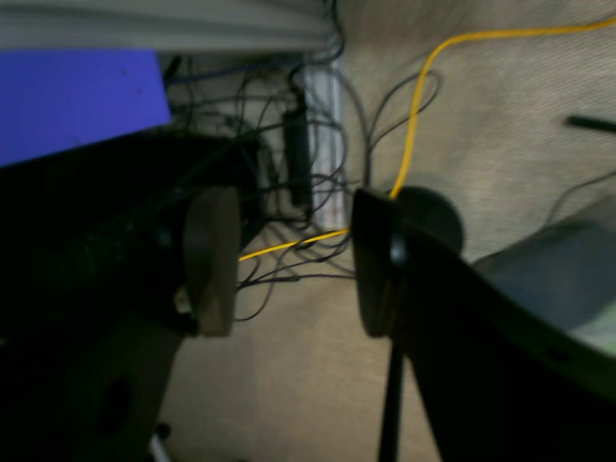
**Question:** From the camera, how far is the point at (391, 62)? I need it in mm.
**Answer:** Roughly 605 millimeters.

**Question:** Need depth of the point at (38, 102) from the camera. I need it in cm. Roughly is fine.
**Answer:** Roughly 12 centimeters.

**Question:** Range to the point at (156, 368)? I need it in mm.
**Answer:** About 79 millimeters from the camera.

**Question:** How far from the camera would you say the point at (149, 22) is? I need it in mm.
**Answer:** The camera is 188 millimeters from the point at (149, 22).

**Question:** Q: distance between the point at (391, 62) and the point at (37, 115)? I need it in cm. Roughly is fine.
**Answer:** Estimated: 59 centimeters.

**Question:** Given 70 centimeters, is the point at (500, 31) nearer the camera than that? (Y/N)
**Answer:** Y

